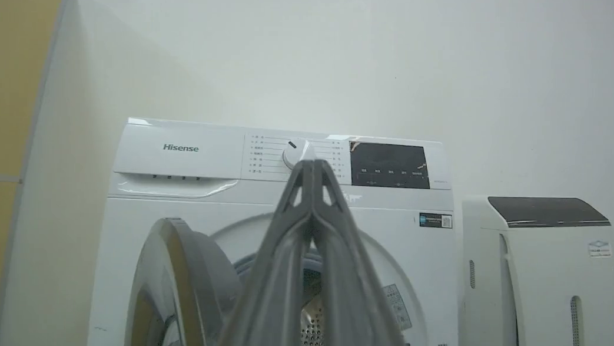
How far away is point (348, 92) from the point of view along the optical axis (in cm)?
105.4

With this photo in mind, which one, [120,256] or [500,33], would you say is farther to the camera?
[500,33]

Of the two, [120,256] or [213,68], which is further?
[213,68]

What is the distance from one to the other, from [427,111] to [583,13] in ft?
2.841

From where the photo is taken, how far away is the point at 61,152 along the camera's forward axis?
3.115ft

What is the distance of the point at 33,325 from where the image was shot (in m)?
0.888

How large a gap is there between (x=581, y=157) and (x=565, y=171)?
0.332ft

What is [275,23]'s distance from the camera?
1044 mm

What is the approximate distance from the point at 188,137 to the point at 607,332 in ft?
3.839

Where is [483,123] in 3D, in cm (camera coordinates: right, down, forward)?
(65.3, -18.2, 102.8)

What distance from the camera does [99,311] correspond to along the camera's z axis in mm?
438

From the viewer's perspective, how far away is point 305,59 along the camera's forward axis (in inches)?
41.20

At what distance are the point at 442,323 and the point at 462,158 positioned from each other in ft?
2.278

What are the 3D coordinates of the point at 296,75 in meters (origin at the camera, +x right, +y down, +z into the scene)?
(-0.041, -0.355, 1.034)

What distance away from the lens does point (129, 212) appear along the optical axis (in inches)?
18.29

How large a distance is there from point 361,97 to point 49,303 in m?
1.214

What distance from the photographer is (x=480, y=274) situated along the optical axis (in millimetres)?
829

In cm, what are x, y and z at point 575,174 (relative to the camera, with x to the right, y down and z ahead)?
(102.7, 1.1, 103.6)

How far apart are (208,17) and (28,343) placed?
1.199 metres

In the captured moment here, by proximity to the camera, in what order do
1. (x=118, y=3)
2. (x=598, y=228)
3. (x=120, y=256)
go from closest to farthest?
(x=120, y=256) → (x=598, y=228) → (x=118, y=3)

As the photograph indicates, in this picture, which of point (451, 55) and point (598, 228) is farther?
point (451, 55)

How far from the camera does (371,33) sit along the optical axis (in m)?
1.068

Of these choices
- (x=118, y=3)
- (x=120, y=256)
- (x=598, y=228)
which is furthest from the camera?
(x=118, y=3)
